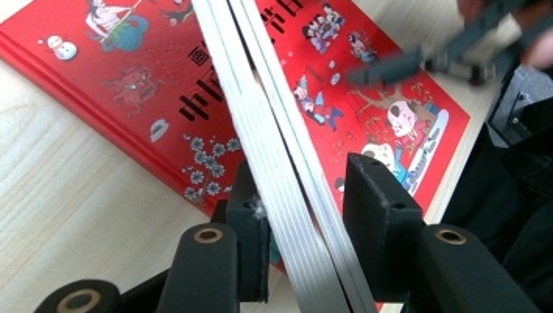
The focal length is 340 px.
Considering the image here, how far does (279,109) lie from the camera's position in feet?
0.278

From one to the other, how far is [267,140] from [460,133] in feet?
0.717

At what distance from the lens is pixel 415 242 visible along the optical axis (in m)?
0.076

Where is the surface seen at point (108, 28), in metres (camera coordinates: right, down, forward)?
(-0.086, -0.066, 0.174)

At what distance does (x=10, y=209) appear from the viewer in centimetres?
15.2

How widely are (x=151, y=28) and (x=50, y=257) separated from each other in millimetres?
124

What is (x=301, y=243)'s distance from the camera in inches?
3.06

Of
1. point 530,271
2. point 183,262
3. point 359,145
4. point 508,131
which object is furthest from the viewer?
point 508,131

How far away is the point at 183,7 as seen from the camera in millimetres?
190

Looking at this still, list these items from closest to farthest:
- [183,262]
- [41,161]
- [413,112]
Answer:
[183,262]
[41,161]
[413,112]

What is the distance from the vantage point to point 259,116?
0.271ft

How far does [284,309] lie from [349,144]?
0.105m

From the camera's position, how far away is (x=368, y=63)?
230mm

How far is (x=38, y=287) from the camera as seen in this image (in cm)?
15.1

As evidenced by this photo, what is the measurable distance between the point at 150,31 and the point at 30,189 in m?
0.097

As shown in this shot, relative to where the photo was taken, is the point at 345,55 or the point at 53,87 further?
the point at 345,55

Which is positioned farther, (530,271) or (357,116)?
(530,271)

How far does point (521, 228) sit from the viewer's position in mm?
332

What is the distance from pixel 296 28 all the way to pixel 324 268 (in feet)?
0.573

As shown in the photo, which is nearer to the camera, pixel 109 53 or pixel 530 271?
pixel 109 53

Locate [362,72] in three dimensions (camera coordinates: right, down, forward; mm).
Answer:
(44, -43, 173)

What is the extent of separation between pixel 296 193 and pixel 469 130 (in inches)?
9.40

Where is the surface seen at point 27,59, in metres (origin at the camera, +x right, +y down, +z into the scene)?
(-0.117, -0.045, 0.158)
